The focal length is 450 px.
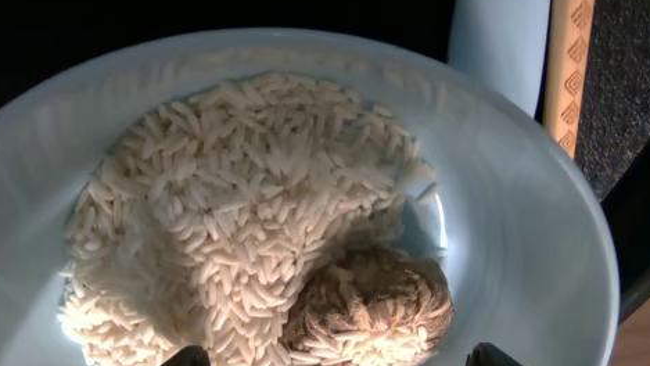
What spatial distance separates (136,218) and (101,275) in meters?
0.02

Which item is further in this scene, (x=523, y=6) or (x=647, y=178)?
(x=647, y=178)

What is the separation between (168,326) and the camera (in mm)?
101

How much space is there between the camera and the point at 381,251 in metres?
0.10

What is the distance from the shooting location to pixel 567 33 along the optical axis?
93mm

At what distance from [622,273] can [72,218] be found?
137 mm

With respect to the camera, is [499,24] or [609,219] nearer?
[499,24]

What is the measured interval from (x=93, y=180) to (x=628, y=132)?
12.8 cm

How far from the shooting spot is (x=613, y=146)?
0.371 ft

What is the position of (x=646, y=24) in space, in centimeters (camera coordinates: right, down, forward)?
(7.3, -3.6, 10.1)

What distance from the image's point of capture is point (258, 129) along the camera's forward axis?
3.76 inches

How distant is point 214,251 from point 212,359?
0.03 metres

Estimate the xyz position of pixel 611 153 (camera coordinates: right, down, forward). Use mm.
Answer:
(74, -8, 114)

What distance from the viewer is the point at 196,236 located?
97mm

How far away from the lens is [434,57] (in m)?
0.10

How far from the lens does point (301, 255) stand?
0.330 feet

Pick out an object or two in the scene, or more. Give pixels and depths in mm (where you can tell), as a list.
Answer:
- white bowl [545, 277]
- white spoon [498, 14]: 93 mm
